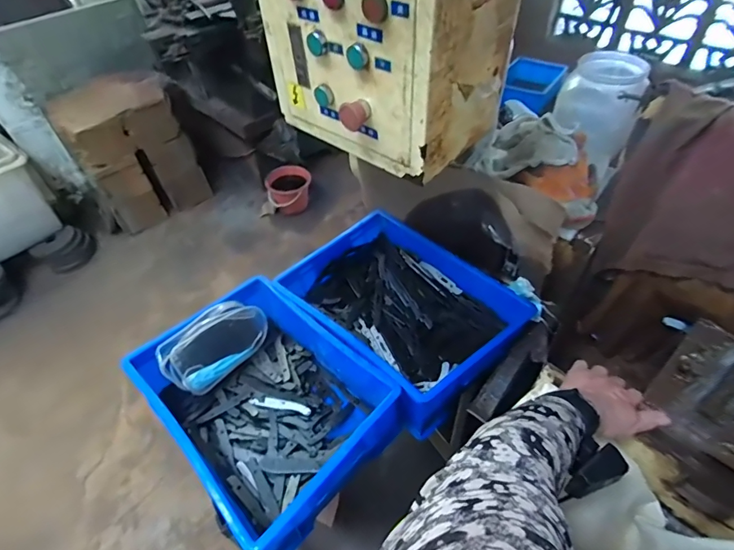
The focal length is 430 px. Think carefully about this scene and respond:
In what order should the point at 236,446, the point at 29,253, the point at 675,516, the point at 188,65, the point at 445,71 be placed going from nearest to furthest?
the point at 445,71 → the point at 675,516 → the point at 236,446 → the point at 29,253 → the point at 188,65

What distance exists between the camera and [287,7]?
1.829 feet

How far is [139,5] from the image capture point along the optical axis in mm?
2055

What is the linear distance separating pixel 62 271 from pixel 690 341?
2.27 m

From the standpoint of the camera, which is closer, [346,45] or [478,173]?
[346,45]

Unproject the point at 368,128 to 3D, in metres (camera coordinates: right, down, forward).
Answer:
(0.003, -0.206, 0.600)

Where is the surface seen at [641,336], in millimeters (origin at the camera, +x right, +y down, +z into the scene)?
(492, 111, 758)

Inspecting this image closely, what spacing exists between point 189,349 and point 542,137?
73.7 cm

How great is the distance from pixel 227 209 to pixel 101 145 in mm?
602

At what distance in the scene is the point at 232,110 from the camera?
2.06 metres

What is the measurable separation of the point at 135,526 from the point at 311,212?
1502mm

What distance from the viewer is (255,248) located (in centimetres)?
217.3

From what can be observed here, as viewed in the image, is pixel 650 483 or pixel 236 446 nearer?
pixel 650 483

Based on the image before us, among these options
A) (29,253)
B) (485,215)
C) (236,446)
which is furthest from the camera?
(29,253)

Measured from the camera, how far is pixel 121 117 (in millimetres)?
1821

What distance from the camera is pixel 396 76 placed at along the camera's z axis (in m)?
0.51

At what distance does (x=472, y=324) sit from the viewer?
0.85 metres

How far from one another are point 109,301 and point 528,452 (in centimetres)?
206.4

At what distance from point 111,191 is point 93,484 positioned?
4.056 ft

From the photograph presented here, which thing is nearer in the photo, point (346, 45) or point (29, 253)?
point (346, 45)

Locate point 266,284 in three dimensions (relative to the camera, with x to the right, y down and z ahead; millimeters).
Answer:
(-204, 19, 866)

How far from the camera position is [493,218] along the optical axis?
783mm

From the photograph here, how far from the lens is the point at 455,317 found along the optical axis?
2.820 ft
